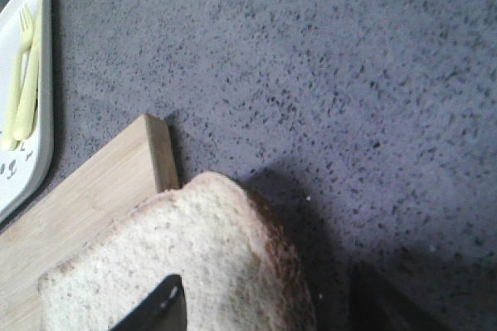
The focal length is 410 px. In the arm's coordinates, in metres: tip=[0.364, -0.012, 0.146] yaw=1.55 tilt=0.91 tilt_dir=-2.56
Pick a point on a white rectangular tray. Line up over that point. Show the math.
White rectangular tray: pixel (19, 164)
Going straight down, the gripper lands at: (301, 302)
Offset right in the image ~ -0.283 m
Offset up in the image ~ 0.130 m
Image right, in the arm's axes = (cos(yaw), sin(yaw)) = (cos(1.55), sin(1.55)) = (0.021, 1.000)
Image up, in the arm's axes = (-sin(yaw), cos(yaw)) = (-1.000, 0.021)
Move = offset right * image right + offset up * image up = -0.283 * (0.021, 1.000) + 0.130 * (-1.000, 0.021) = (-0.136, -0.280) m
Target = tip + move = (0.364, -0.012) + (-0.136, -0.280) = (0.228, -0.292) m
Distance to move = sqrt((-0.136)**2 + (-0.280)**2) = 0.311 m
Lined up already (within 0.02 m)? 0.311 >= 0.02, so no
